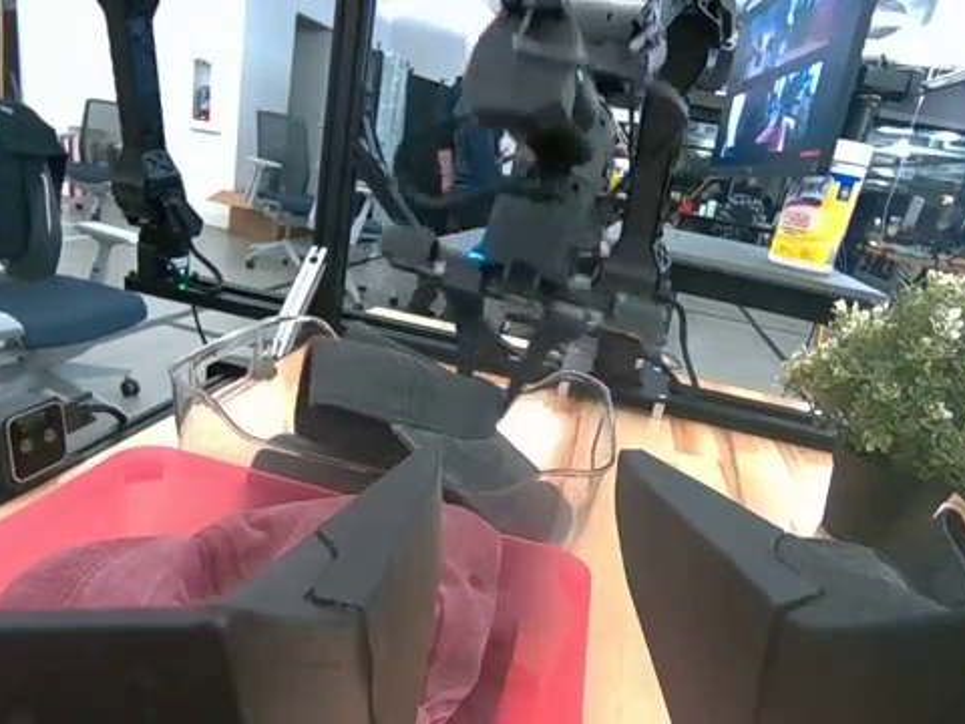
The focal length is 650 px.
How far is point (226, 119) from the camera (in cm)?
512.3
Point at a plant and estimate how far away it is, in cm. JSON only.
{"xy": [931, 379], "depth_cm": 43.7}
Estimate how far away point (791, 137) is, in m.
1.04
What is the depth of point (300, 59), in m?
5.17
